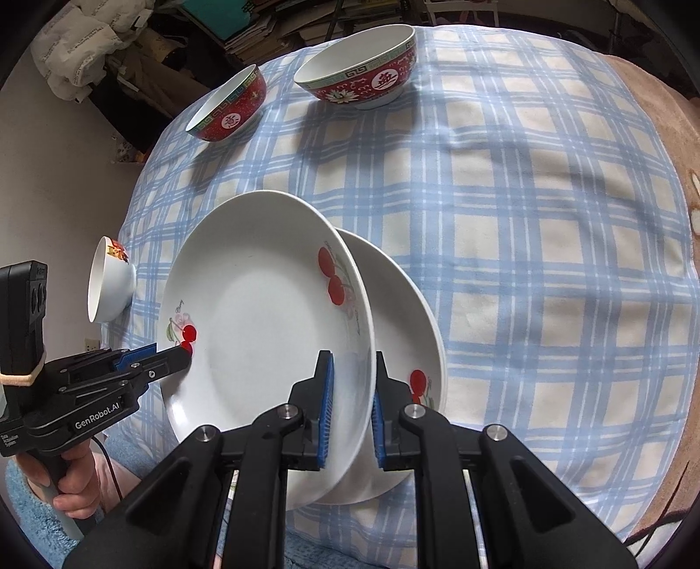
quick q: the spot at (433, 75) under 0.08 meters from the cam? no
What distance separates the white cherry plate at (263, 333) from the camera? ~0.161 meters
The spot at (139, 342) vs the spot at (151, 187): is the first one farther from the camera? no
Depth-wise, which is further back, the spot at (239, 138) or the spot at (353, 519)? the spot at (239, 138)
